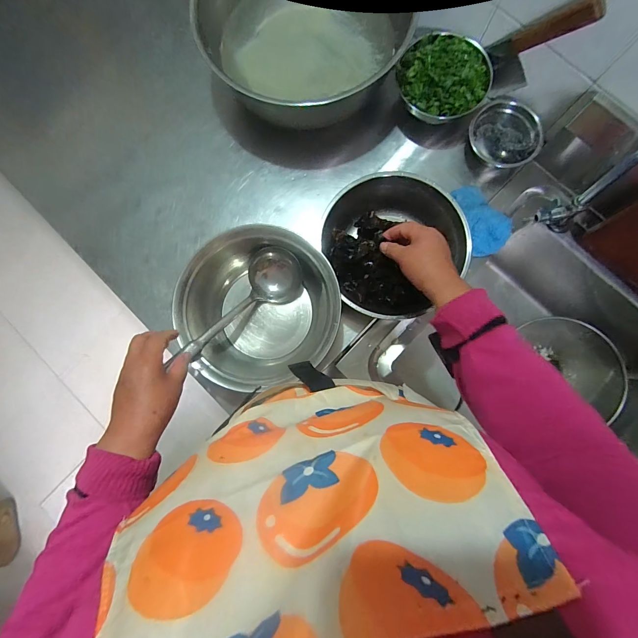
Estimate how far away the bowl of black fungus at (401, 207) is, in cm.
57.4
